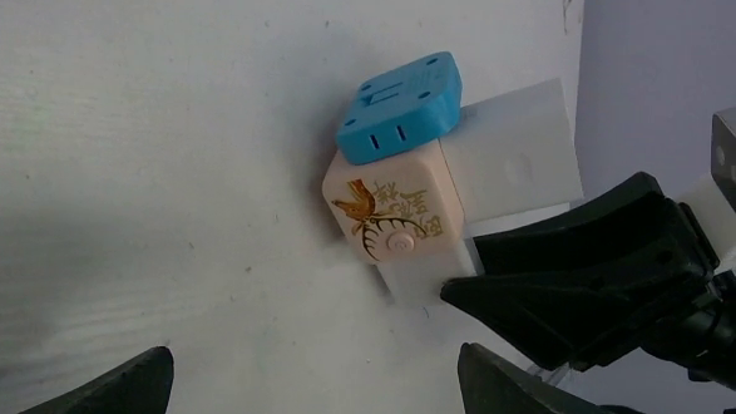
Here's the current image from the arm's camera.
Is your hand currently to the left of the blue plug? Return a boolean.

true

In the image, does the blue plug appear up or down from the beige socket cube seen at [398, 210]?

up

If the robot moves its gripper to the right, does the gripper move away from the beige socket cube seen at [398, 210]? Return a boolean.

false

